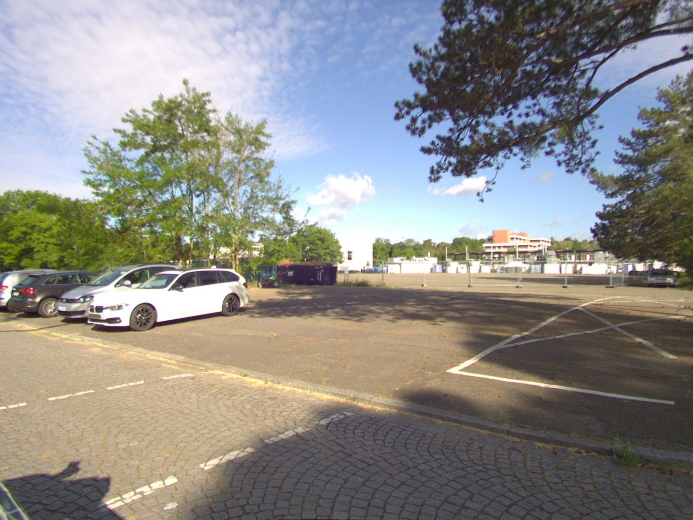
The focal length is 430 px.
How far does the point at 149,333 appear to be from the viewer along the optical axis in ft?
33.5

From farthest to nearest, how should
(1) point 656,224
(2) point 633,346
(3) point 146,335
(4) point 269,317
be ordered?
1. (1) point 656,224
2. (4) point 269,317
3. (3) point 146,335
4. (2) point 633,346

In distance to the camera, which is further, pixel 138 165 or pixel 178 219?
pixel 178 219

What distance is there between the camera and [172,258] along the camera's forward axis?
21007 millimetres

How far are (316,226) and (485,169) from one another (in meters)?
15.0

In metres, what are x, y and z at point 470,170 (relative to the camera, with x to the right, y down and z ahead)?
(3.44, -2.44, 12.29)

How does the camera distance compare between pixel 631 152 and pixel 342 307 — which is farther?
pixel 631 152

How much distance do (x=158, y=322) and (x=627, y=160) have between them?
47382mm

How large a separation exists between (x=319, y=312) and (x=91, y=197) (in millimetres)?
15675

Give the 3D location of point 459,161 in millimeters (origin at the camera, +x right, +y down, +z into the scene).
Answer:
(2989, -2545, 11728)

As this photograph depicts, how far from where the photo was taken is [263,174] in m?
23.1

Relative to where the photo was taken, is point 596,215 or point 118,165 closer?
point 118,165

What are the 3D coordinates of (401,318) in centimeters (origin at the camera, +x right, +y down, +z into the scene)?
(148, 155, 1183)

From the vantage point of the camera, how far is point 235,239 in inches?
1002

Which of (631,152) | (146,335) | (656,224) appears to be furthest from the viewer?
(631,152)

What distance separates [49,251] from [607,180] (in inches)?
3061

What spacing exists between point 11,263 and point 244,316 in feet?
251

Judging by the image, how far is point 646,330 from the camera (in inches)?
370

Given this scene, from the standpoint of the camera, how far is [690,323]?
10425 mm

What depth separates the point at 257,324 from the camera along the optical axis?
37.1ft

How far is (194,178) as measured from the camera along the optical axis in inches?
808

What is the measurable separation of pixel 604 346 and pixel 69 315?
42.3ft

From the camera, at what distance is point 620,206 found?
43.5m
